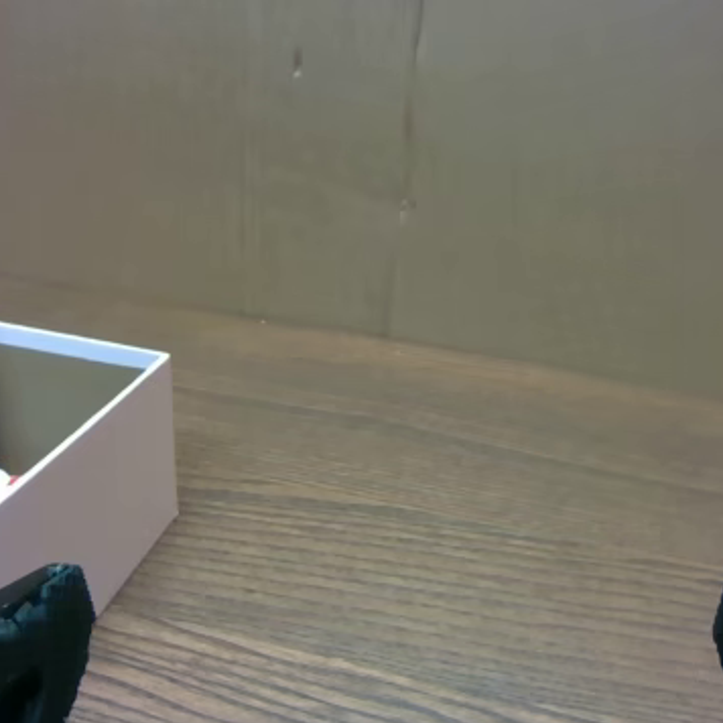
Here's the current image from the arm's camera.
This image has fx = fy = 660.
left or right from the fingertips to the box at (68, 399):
left
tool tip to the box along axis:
24.7 centimeters
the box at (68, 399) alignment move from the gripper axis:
left: 18.1 centimeters / down: 9.7 centimeters
